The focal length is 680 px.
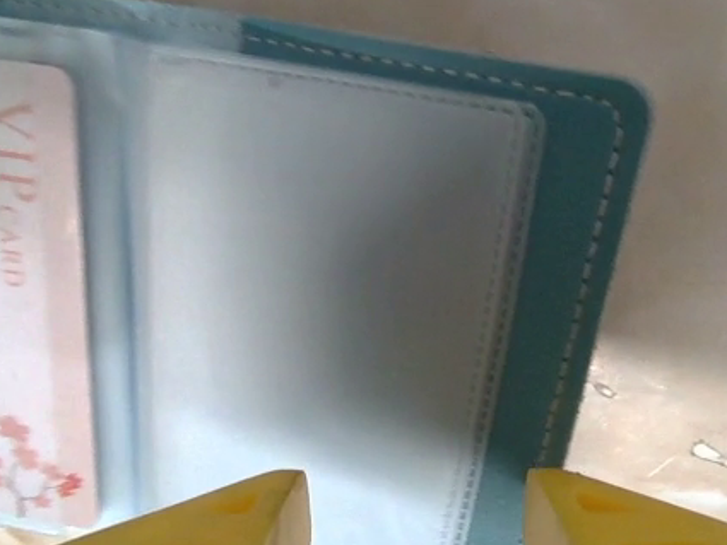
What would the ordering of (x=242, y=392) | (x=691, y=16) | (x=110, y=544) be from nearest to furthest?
(x=110, y=544), (x=691, y=16), (x=242, y=392)

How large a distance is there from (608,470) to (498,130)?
0.07 metres

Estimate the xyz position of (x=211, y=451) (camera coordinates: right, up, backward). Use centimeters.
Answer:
(-2.7, -3.2, -12.2)

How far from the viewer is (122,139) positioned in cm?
10.6

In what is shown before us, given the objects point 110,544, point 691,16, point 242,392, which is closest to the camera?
point 110,544

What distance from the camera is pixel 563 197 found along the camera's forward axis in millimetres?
97

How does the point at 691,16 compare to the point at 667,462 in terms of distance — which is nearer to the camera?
the point at 691,16

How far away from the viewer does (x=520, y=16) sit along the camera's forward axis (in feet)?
0.32

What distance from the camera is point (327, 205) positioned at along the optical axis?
10.3 cm

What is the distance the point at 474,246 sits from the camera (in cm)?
10.0

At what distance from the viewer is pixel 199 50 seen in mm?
102

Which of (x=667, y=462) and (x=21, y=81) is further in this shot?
(x=667, y=462)

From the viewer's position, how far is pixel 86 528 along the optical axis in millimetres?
133

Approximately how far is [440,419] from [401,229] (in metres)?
0.03

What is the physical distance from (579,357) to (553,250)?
0.02 meters

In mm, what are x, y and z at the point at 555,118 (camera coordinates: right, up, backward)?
(27, 22, -94)

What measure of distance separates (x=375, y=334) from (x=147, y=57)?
0.06 m

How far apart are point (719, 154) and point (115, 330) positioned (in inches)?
4.04

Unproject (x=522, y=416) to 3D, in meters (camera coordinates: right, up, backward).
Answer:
(0.026, -0.023, -0.108)

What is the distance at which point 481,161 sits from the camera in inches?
3.78

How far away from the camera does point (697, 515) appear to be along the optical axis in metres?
0.07

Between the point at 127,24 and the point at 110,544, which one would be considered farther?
the point at 127,24
